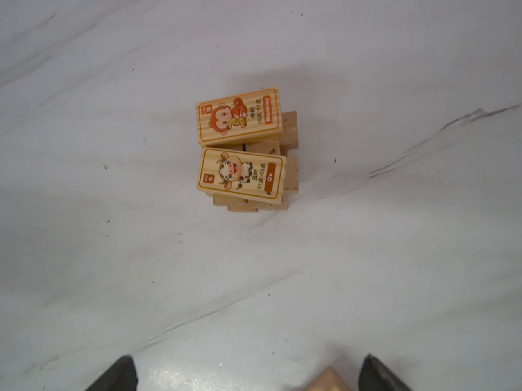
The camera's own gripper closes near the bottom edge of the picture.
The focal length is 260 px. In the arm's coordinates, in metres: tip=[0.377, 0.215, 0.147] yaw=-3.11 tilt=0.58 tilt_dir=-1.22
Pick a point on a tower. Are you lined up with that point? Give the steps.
Tower: pixel (245, 162)
Going straight down, the gripper lands at: (275, 297)
Error right in the picture ≈ -0.014 m
Error up in the picture ≈ 0.094 m
Picture right, in the arm's axes = (cos(yaw), sin(yaw)) = (cos(-3.11), sin(-3.11)) = (-1.000, -0.032)
Picture up, in the arm's axes = (-sin(yaw), cos(yaw)) = (0.032, -1.000)
Move = error right × picture right + error up × picture up = -0.014 × (-1.000, -0.032) + 0.094 × (0.032, -1.000) = (0.017, -0.094) m
Target = tip + move = (0.377, 0.215) + (0.017, -0.094) = (0.394, 0.121) m
Length of the move = √(0.017² + (-0.094)²) = 0.096 m
Lined up (within 0.02 m)? 0.096 ≥ 0.02, so no
